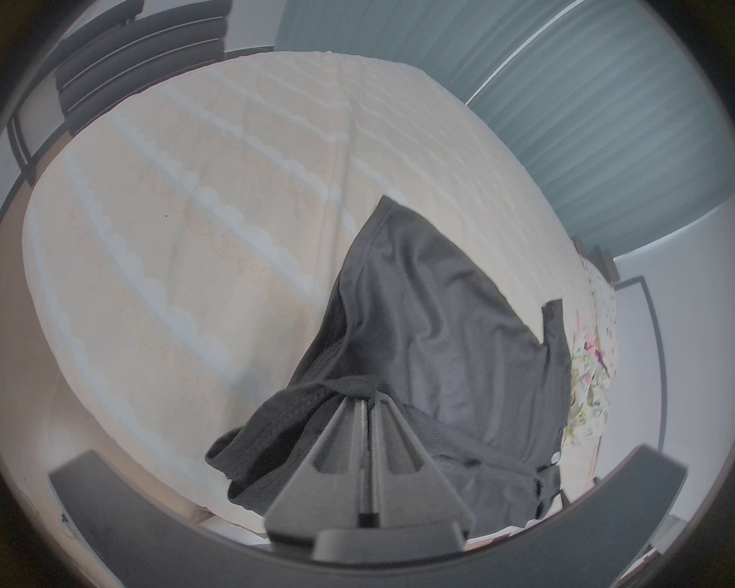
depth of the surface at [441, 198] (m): 0.247
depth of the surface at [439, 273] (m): 0.190
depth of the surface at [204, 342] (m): 0.100
